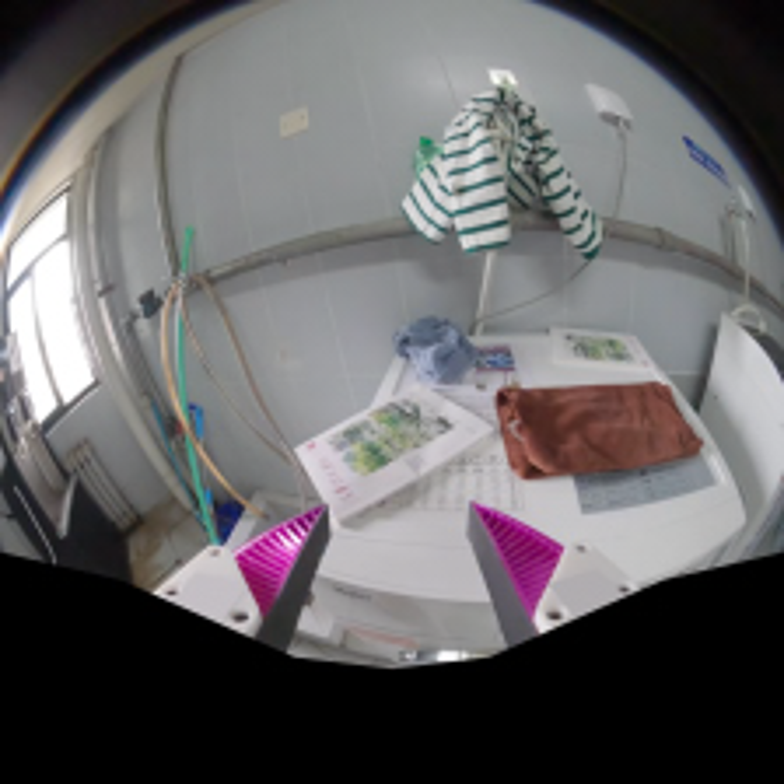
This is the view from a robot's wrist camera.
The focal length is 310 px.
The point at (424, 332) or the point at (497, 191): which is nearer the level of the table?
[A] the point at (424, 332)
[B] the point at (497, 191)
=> [A] the point at (424, 332)
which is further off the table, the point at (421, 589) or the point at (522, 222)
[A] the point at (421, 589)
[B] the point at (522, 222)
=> [B] the point at (522, 222)
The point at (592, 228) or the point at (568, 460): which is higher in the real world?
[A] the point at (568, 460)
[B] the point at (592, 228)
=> [B] the point at (592, 228)
